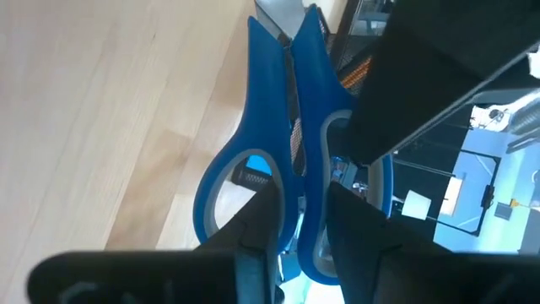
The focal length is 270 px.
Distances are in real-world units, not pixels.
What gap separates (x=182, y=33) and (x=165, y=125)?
6.6 cm

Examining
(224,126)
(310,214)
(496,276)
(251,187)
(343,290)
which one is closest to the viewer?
(496,276)

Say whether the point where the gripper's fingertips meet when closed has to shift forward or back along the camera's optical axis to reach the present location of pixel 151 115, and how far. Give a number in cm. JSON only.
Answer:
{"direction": "forward", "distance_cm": 7.9}

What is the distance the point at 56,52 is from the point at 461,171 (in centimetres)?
387.5

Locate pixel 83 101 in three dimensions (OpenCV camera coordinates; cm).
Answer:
(-10.0, -2.7, 14.6)

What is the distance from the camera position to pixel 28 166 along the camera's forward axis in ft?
0.43

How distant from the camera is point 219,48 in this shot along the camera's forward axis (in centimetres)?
23.0

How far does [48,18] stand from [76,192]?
9.1 centimetres

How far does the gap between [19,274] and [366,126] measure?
18.6 cm

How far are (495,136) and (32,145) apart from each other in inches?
158.62

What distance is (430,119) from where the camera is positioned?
7.8 centimetres

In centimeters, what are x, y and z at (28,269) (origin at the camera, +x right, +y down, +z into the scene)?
(-12.9, 6.3, 14.6)

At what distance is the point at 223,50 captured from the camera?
0.23 meters

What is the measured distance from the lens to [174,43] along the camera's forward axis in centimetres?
18.8

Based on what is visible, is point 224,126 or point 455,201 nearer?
point 224,126

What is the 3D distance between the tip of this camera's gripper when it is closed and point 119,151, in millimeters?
125

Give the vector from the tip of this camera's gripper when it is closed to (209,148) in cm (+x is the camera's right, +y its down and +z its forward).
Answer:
(-6.6, -2.1, 14.6)

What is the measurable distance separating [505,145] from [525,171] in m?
0.32

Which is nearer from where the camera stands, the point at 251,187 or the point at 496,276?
the point at 496,276

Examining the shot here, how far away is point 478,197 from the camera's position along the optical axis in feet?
10.06

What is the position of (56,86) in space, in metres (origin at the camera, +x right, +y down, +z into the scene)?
(-0.105, -0.032, 0.134)

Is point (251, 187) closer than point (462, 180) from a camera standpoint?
Yes

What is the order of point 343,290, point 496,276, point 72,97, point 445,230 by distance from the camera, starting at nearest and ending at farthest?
point 496,276 → point 343,290 → point 72,97 → point 445,230

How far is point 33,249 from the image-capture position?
5.70 inches

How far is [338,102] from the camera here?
97 mm

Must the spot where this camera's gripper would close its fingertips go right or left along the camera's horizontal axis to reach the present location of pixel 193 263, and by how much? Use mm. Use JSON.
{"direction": "left", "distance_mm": 20}

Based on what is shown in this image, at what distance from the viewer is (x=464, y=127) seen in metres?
3.29
